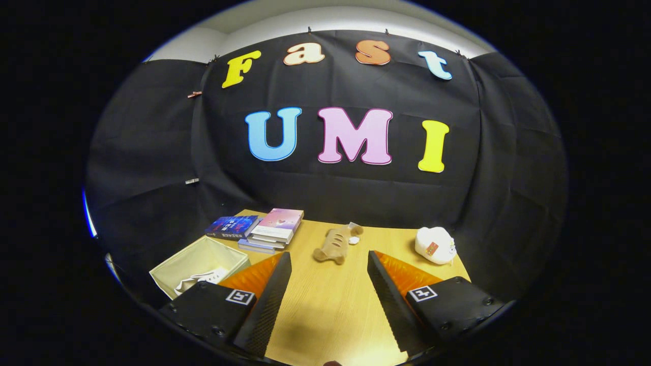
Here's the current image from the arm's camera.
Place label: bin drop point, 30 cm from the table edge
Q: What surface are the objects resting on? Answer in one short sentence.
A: They are on a light wood-coloured table.
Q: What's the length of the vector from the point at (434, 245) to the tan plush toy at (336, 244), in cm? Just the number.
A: 33.7
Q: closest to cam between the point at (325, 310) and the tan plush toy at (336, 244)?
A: point at (325, 310)
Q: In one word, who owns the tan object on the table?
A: Unknown
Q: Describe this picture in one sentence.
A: A two-jawed gripper with orange and black fingers reaches over a table holding a stack of books, an open bin, a tan item and a white item, with colourful letters on a black curtain behind.
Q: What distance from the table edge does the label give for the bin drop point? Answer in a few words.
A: 30 cm
